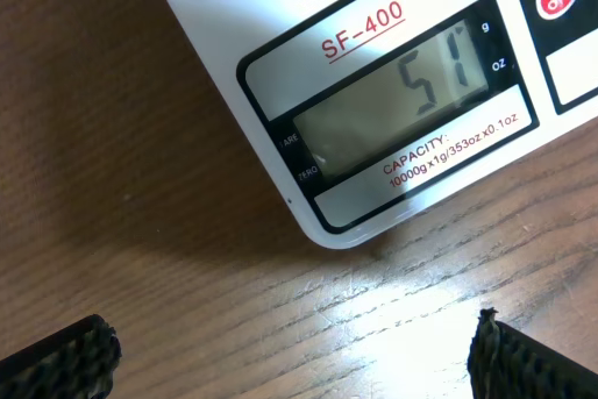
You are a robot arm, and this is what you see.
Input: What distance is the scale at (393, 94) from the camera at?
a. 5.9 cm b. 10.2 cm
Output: b.
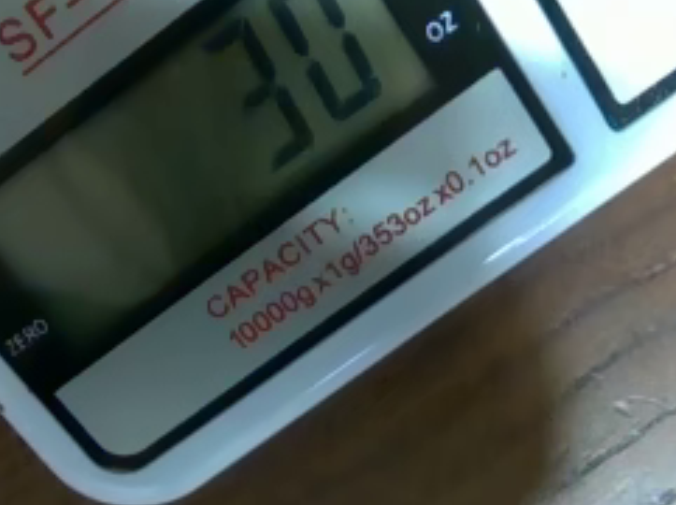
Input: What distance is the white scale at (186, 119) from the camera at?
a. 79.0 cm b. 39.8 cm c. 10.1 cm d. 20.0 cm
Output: c.
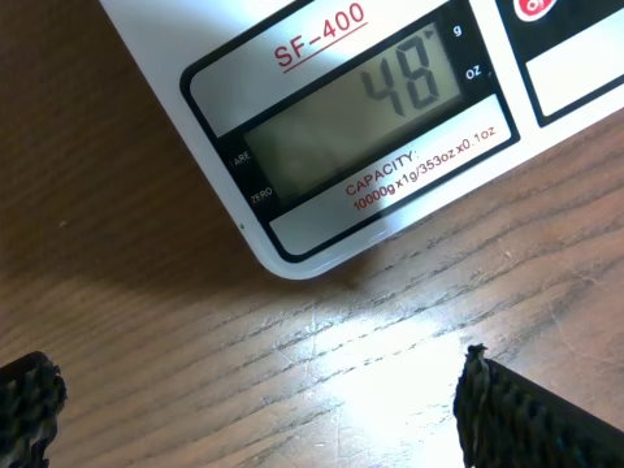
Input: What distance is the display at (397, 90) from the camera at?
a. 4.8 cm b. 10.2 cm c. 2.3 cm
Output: b.
